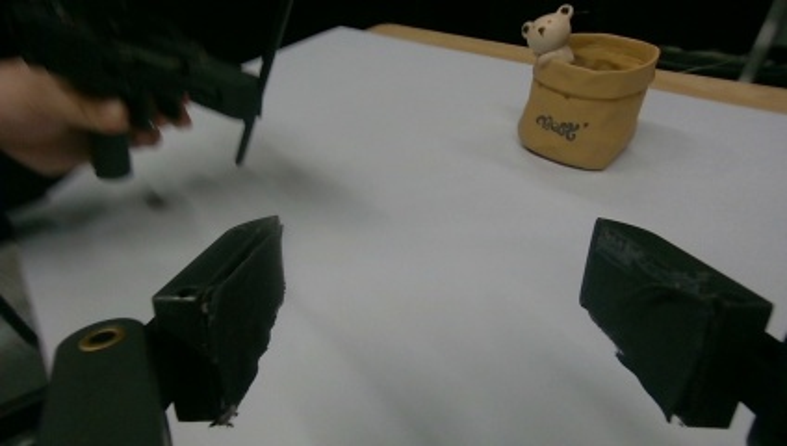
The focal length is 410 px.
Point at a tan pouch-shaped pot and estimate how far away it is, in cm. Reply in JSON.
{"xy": [587, 99], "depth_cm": 26.8}
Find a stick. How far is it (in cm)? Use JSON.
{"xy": [264, 75], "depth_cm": 22.7}
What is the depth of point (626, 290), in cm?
7.8
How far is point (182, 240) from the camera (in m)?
0.30
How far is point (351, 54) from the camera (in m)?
0.56
